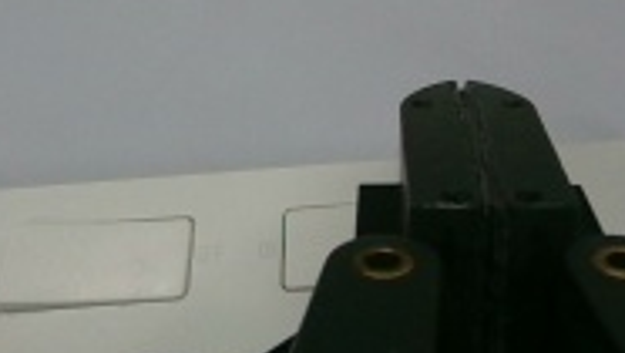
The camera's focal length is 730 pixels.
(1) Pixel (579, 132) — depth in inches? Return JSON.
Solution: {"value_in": 6}
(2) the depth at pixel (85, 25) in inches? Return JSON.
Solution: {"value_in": 7}
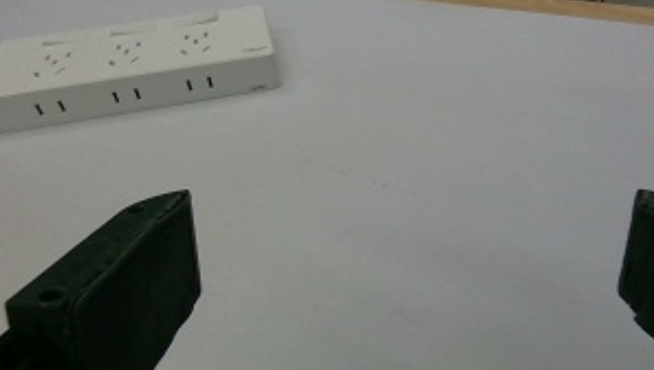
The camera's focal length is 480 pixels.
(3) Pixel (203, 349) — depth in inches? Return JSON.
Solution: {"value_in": 7}
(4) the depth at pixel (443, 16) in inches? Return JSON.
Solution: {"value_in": 15}
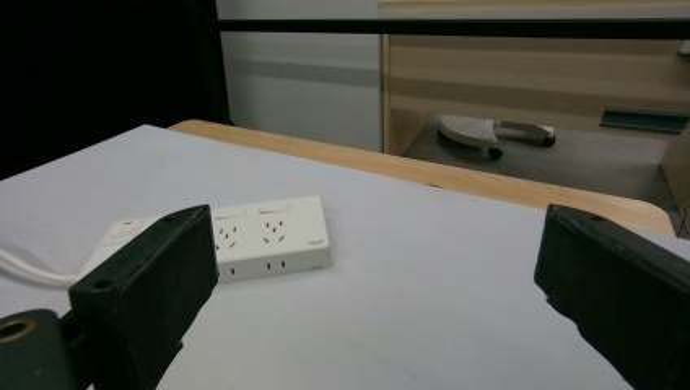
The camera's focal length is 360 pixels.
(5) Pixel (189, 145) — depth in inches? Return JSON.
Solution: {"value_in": 23}
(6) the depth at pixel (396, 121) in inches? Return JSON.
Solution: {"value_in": 65}
